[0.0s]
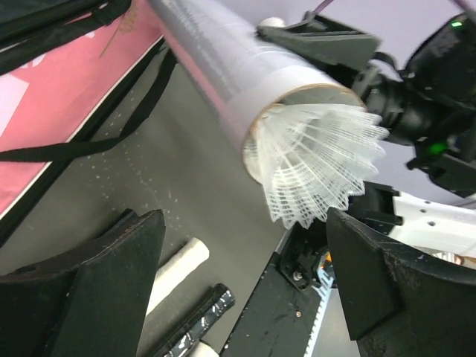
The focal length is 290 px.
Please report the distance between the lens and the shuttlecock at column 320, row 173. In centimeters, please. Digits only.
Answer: 14.4
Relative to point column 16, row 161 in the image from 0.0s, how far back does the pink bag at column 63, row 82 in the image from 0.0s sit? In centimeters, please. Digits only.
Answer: 5.7
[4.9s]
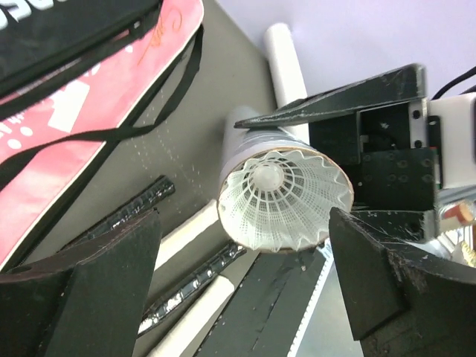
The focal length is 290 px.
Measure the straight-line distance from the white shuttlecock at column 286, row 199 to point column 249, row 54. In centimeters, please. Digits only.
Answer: 58.5
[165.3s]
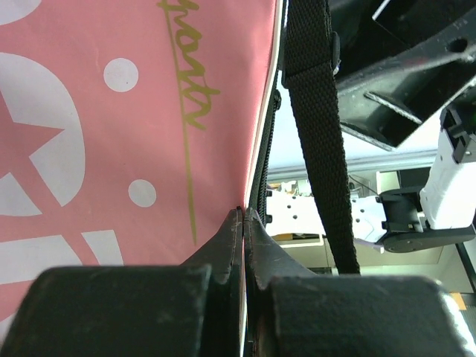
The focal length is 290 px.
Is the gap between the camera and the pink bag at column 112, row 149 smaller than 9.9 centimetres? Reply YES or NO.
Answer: NO
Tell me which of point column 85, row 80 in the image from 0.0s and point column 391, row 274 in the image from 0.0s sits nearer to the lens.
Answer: point column 391, row 274 in the image from 0.0s
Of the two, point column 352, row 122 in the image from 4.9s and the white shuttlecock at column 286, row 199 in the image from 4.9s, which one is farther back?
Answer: point column 352, row 122 in the image from 4.9s
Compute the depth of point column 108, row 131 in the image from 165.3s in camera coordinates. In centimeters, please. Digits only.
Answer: 16.6
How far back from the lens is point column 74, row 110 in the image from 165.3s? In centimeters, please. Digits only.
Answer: 16.6
